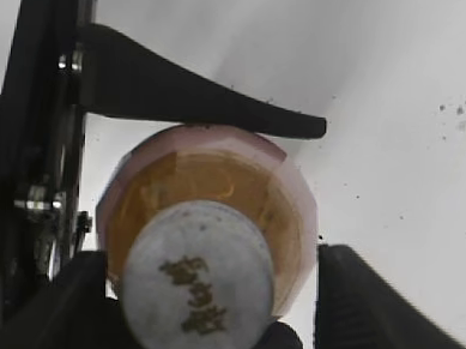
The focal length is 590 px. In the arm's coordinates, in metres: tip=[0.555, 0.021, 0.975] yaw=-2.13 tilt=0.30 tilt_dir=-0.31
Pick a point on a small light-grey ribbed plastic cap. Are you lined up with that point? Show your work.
Small light-grey ribbed plastic cap: pixel (198, 282)
Going straight down, the gripper lands at: (212, 292)
Gap right in the picture ≈ -0.002 m
Gap up in the picture ≈ 0.007 m
Picture right, in the arm's axes = (cos(yaw), sin(yaw)) = (cos(-2.13), sin(-2.13)) = (-0.531, -0.848)
Picture up, in the arm's axes = (-sin(yaw), cos(yaw)) = (0.848, -0.531)
Move = gap right · picture right + gap up · picture up = -0.002 · (-0.531, -0.848) + 0.007 · (0.848, -0.531) = (0.007, -0.002) m
Target = tip + move = (0.555, 0.021) + (0.007, -0.002) = (0.562, 0.019) m
Length of the move = √(0.007² + (-0.002)²) = 0.007 m
Lined up (within 0.02 m)? 0.007 < 0.02, so yes
